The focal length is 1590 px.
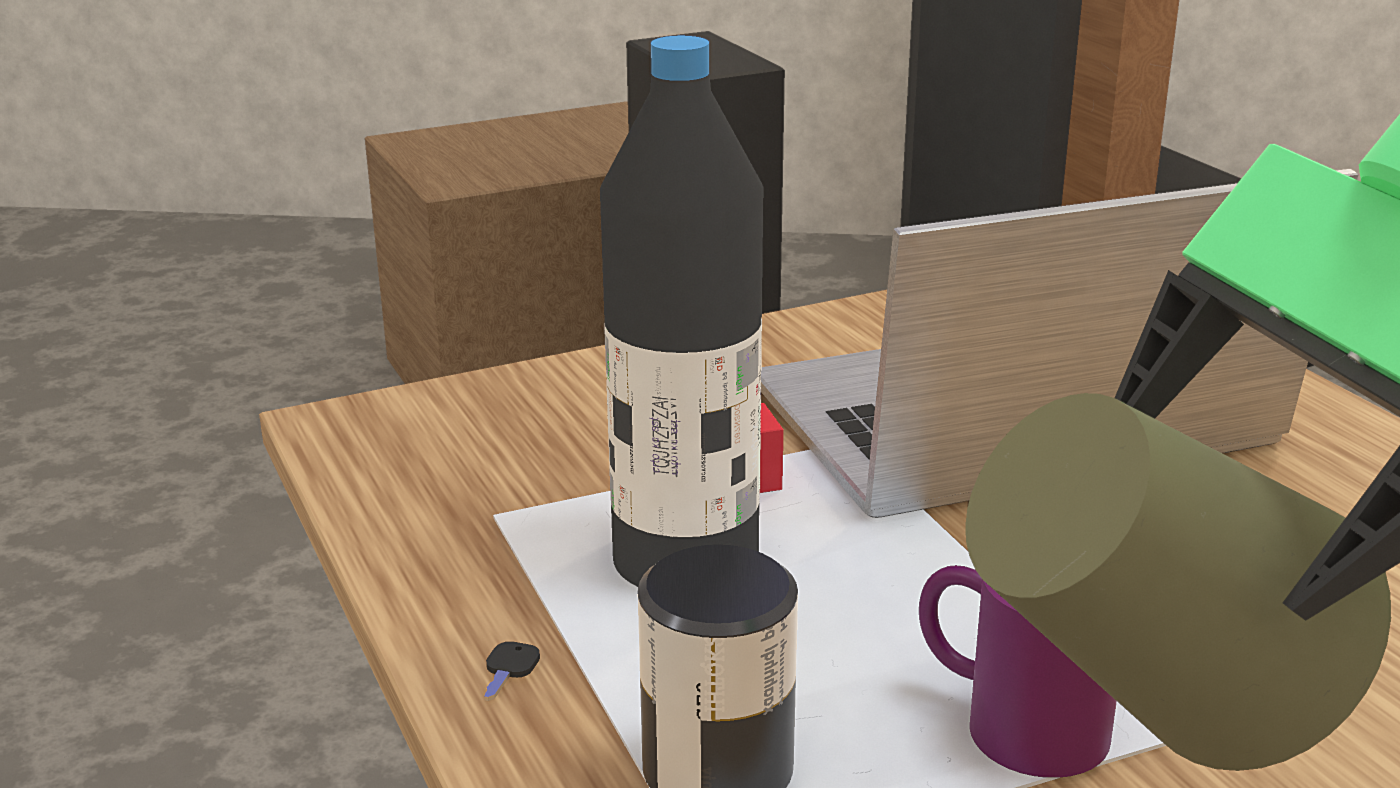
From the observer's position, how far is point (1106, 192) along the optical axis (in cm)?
221.1

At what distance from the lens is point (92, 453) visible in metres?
2.954

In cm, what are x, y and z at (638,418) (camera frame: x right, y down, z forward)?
(-3.4, 1.4, 87.7)

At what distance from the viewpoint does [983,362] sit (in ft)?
3.140

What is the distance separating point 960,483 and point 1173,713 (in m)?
0.549

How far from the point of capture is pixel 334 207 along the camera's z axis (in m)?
4.079

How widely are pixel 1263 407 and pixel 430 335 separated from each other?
6.754 feet

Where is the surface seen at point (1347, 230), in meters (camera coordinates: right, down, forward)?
(0.184, -0.047, 0.453)

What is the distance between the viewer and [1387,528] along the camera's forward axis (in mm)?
407

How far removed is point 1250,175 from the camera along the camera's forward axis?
49.2 centimetres

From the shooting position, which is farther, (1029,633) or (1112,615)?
(1029,633)

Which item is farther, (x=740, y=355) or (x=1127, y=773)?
(x=740, y=355)

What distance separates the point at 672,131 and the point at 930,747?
1.111ft

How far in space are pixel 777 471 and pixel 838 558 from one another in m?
0.089

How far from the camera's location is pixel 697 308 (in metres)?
0.841

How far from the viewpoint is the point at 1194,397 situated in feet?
3.384

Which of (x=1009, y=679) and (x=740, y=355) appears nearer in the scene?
(x=1009, y=679)
